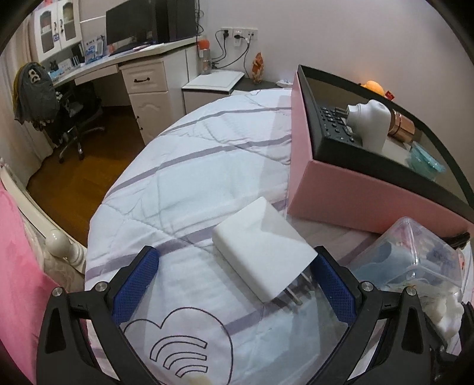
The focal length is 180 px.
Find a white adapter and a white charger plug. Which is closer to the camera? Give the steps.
White adapter: at (370, 121), depth ~ 14.4 cm
White charger plug: at (261, 249), depth ~ 9.1 cm
Compare the depths: 9.1 < 14.4
Closer to the camera: white charger plug
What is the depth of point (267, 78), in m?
1.098
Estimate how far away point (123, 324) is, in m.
0.073
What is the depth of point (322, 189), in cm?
9.3
